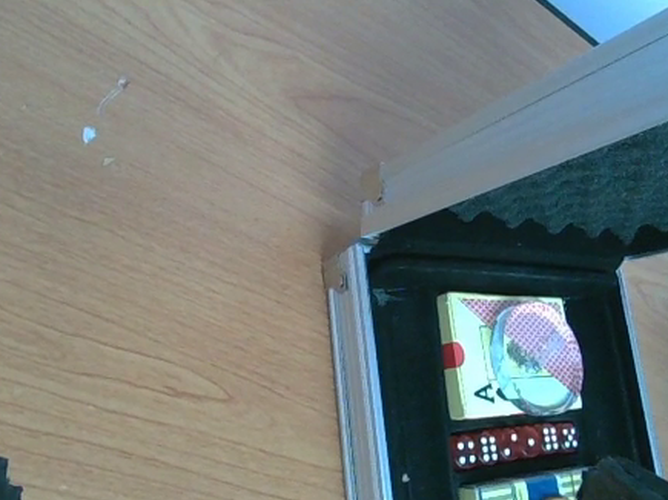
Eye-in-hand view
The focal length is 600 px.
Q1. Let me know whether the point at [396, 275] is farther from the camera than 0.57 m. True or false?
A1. false

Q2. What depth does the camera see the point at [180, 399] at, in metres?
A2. 0.253 m

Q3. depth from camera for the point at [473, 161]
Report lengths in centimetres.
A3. 23.1 cm

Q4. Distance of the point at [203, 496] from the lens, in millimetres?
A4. 247 mm

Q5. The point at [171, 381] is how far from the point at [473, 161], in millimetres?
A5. 153 mm

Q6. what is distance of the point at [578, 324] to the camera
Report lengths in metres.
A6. 0.374 m

